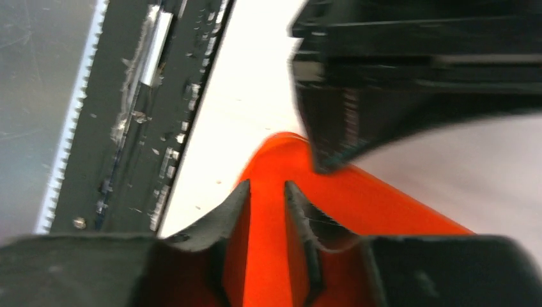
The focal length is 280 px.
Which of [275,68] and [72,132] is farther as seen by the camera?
[72,132]

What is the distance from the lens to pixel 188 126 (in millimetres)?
260

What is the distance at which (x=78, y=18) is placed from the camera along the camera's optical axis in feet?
0.883

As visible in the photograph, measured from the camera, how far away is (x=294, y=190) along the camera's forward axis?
12.5 cm

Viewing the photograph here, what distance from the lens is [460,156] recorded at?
0.727 ft

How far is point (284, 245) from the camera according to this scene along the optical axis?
186 millimetres

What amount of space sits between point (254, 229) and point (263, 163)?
0.151 feet

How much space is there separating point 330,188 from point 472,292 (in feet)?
0.484

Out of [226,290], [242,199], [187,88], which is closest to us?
[226,290]

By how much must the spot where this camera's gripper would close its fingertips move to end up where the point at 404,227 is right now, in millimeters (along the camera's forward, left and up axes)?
(25, -87, -29)

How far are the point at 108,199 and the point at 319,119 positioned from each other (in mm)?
241

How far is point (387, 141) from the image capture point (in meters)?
0.132

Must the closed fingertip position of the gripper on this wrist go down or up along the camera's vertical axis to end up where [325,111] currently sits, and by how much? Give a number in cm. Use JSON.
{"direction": "up", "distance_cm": 3.7}

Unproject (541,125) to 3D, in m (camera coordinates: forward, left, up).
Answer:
(0.211, -0.208, 0.022)

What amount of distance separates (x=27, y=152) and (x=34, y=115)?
4.0 centimetres

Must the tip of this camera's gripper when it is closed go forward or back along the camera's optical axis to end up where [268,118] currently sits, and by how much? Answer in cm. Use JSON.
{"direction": "forward", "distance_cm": 9.7}

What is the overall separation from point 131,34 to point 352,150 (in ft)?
0.778

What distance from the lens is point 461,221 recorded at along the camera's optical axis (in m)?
0.224

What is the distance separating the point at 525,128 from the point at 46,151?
1.430ft

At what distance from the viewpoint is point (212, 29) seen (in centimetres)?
25.0

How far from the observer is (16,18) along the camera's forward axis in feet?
0.917

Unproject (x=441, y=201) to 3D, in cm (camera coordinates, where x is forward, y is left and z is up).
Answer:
(22.6, -14.2, -3.9)

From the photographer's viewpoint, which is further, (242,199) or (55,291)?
(242,199)

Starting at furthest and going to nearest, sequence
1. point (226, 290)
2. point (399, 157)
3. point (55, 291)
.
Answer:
point (399, 157)
point (226, 290)
point (55, 291)

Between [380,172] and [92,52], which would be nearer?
[380,172]

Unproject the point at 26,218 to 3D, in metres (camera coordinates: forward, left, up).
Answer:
(0.292, 0.259, -0.068)

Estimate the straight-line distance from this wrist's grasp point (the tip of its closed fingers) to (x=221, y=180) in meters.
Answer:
0.116
